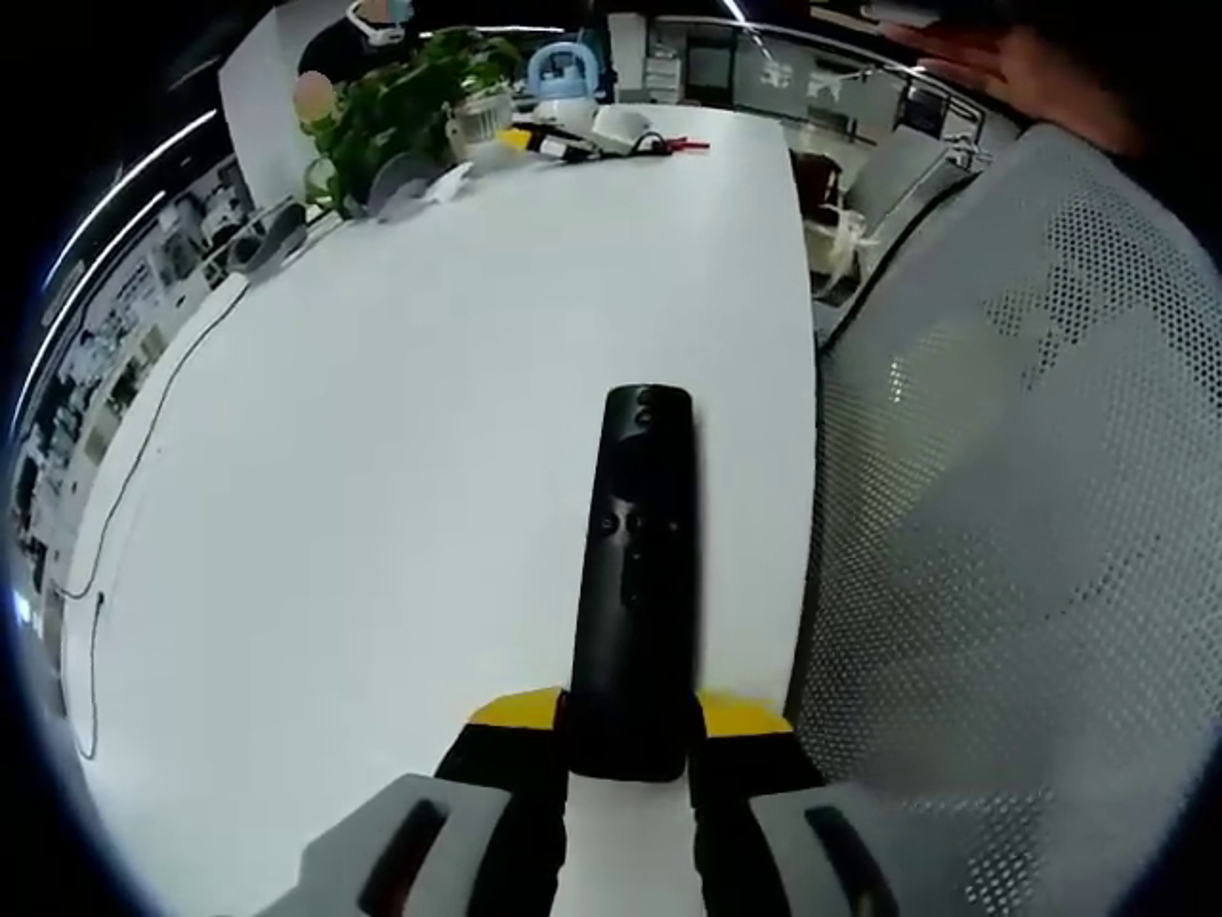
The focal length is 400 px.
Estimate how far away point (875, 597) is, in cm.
12.6
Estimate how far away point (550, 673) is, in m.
0.128
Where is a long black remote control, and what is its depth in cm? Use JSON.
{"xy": [631, 707], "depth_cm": 9.9}
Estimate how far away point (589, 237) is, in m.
0.271
